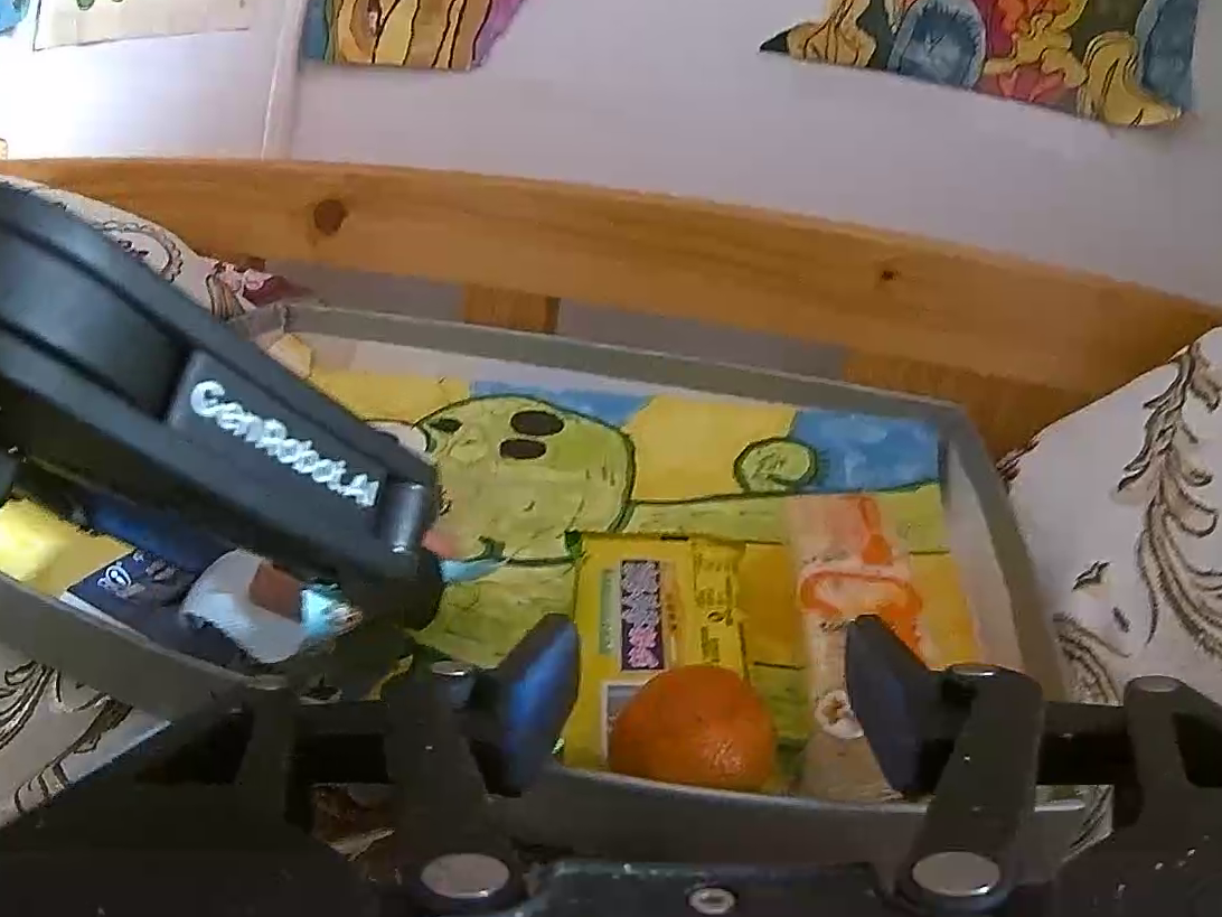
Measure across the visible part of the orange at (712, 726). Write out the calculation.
Actual span ≈ 3.3 cm
Edges: (618, 716), (775, 733)
Span in pixels = √((775 − 618)² + (733 − 716)²) = 158 px
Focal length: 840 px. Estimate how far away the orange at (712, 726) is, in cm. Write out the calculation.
Distance from the camera = focal length × actual span ÷ span in pixels = 840 × 3.3 ÷ 158 = 17.5 cm
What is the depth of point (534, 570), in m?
0.27
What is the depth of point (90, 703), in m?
0.19
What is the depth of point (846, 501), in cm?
27.7
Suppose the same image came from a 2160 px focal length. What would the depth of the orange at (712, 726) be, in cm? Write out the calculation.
Distance from the camera = focal length × actual span ÷ span in pixels = 2160 × 3.3 ÷ 158 = 45.1 cm
